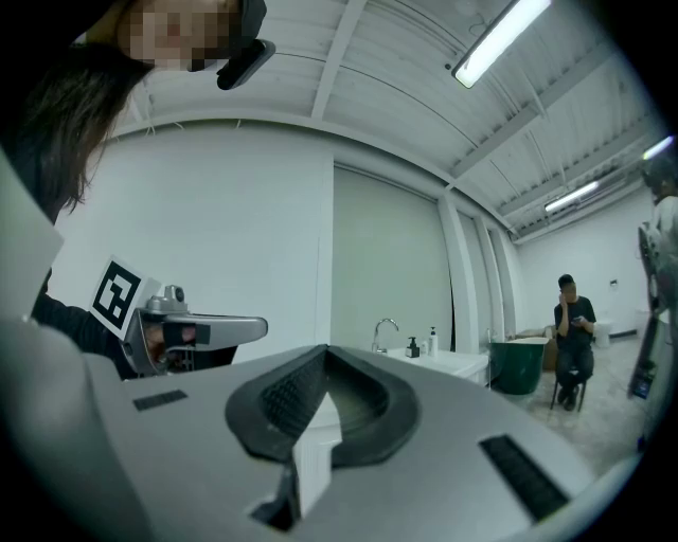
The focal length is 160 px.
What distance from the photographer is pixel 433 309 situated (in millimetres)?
1469

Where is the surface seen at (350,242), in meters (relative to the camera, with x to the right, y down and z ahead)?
(0.152, -0.228, 1.314)

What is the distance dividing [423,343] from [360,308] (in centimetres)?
52.7

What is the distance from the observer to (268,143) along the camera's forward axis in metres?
1.152

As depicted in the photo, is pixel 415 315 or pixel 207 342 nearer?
pixel 207 342

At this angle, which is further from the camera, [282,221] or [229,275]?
[282,221]

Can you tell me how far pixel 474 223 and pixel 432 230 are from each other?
131.7 centimetres

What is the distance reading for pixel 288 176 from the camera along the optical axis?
3.661ft

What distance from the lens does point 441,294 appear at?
156.0cm

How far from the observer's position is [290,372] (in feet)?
0.233

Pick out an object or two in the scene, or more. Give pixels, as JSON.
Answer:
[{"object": "dark green tub", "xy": [515, 365]}, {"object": "seated person", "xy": [572, 339]}]

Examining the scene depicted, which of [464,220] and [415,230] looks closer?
[415,230]

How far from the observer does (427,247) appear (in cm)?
164.9

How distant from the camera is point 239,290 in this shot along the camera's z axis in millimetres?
834

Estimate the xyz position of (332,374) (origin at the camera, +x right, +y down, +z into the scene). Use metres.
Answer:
(0.000, 0.071, 0.097)

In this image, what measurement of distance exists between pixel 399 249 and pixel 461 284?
0.898 m

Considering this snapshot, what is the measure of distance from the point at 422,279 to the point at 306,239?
1217 mm

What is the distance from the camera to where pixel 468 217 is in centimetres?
216.7
